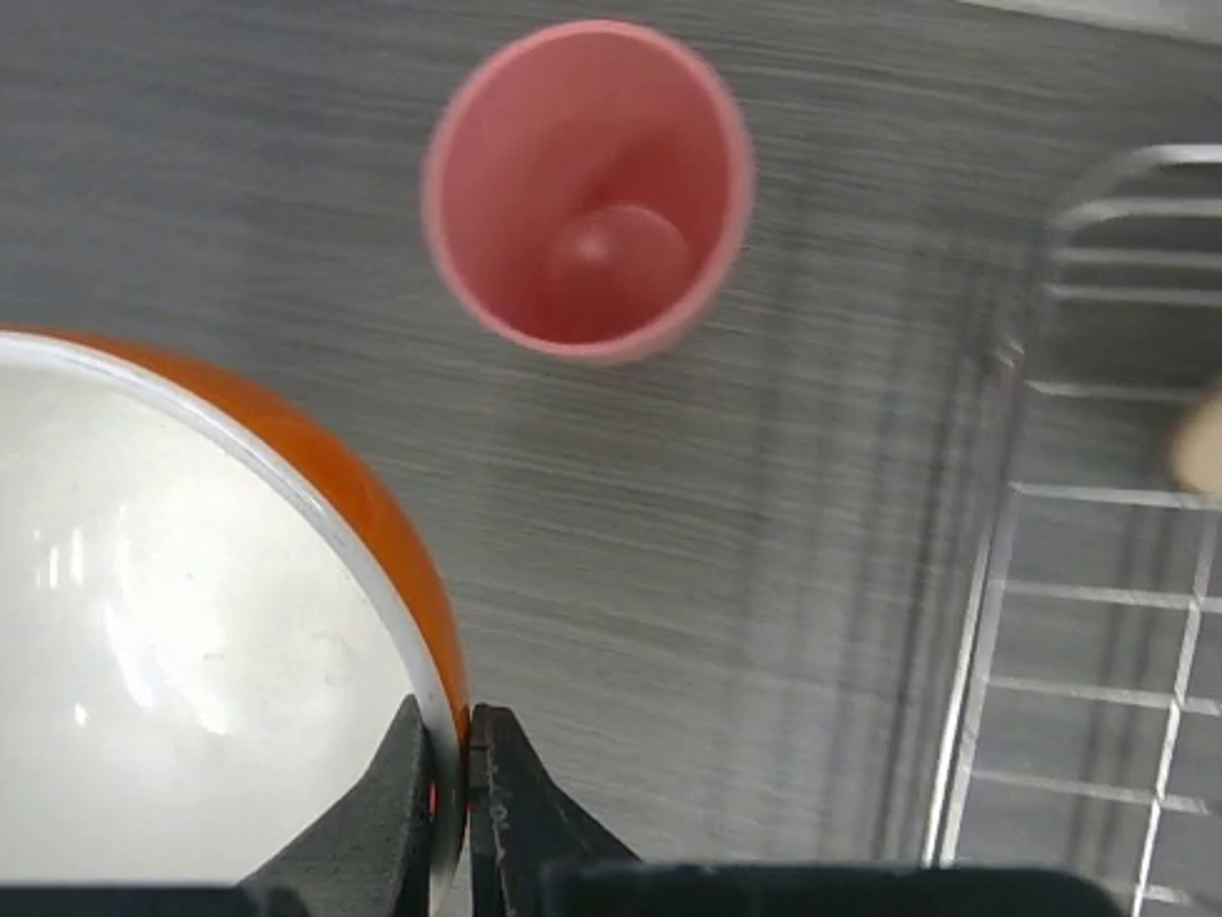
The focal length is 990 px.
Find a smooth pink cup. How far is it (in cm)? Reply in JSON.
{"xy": [588, 168], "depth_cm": 30.0}
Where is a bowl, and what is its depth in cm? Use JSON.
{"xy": [111, 618], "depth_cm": 18.5}
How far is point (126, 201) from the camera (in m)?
0.37
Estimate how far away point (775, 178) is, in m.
0.32
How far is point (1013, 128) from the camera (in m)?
0.30
